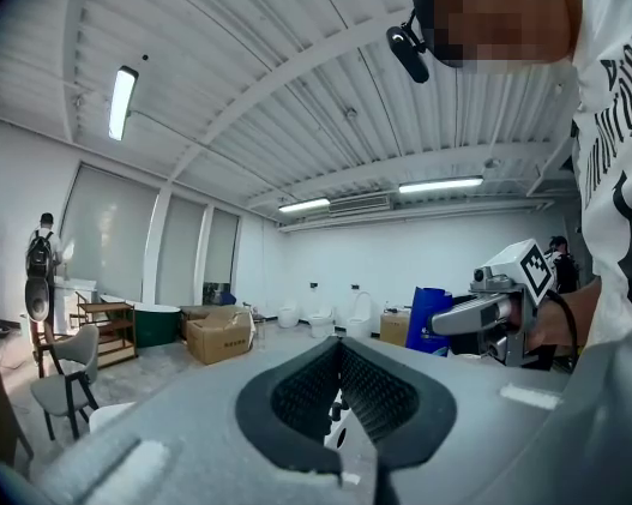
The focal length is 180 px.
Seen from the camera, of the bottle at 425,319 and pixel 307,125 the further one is pixel 307,125.
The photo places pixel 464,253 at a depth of 282 cm.
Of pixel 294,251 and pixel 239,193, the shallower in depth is pixel 239,193.
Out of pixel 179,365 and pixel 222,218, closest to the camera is pixel 179,365.
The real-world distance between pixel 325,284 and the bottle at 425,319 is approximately 428 cm.
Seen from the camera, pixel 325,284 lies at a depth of 439 cm.
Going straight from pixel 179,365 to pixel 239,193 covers 335 cm.
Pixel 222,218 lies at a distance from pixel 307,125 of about 300 cm.
